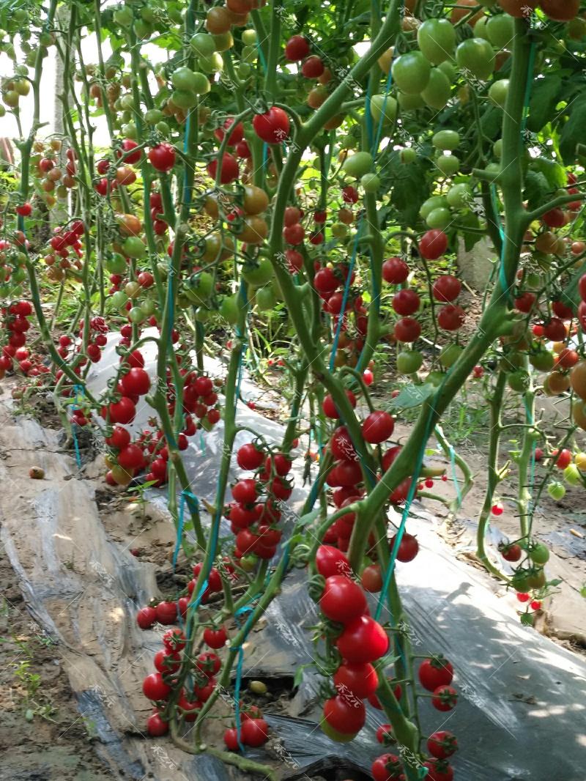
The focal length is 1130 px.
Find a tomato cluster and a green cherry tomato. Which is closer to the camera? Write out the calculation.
Tomato cluster: pixel (254, 509), depth ≈ 110.7 cm
Green cherry tomato: pixel (436, 39), depth ≈ 78.3 cm
Comparison: 78.3 < 110.7
Closer: green cherry tomato
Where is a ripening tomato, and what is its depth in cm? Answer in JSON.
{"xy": [362, 640], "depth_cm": 79.8}
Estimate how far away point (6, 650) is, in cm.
140.3
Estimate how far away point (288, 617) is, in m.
1.437
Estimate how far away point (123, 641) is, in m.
1.434
